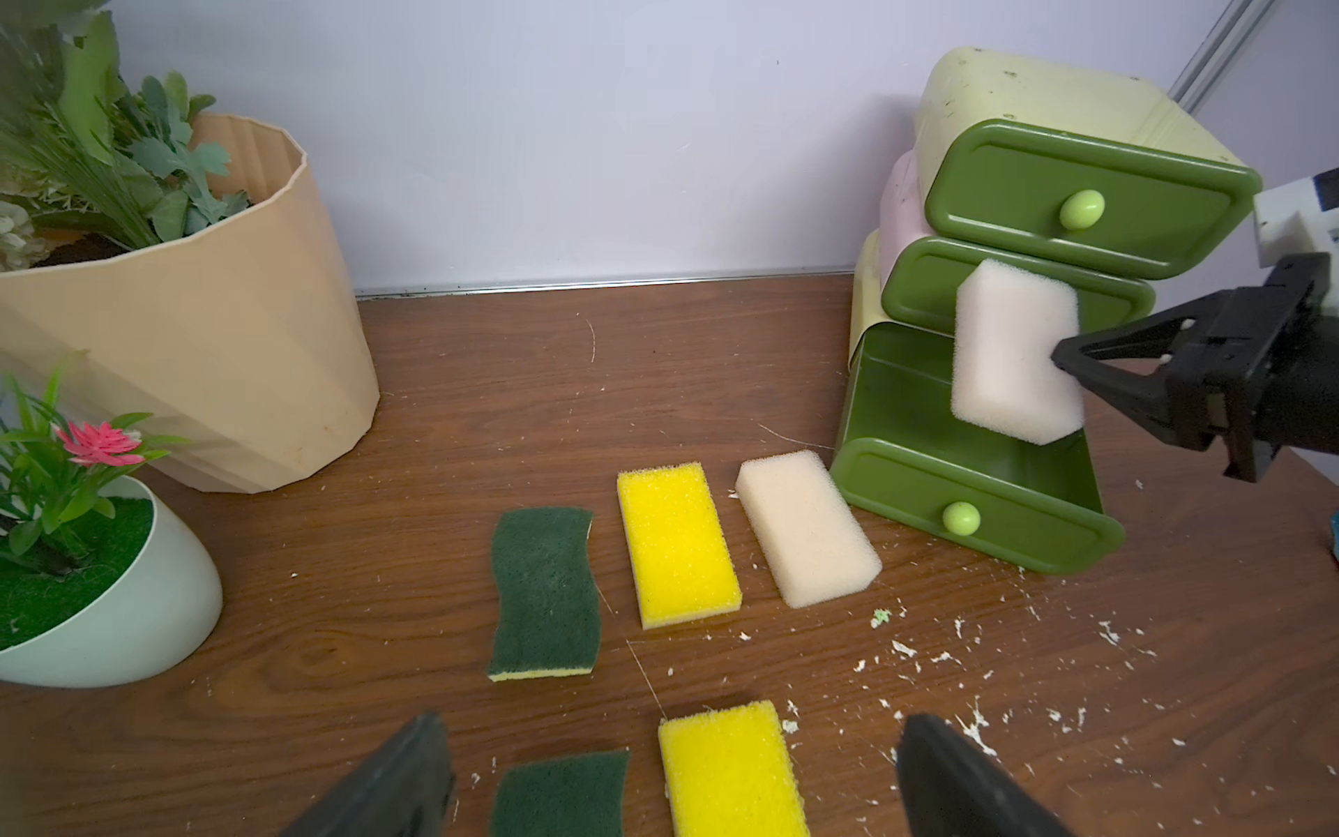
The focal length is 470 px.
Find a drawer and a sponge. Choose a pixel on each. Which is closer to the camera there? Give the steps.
Drawer: pixel (971, 508), depth ~ 35.4 cm
Sponge: pixel (1010, 354), depth ~ 30.5 cm
Comparison: 30.5 < 35.4
Answer: sponge
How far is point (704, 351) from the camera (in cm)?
50.7
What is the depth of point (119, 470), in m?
0.229
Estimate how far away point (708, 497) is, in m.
0.366
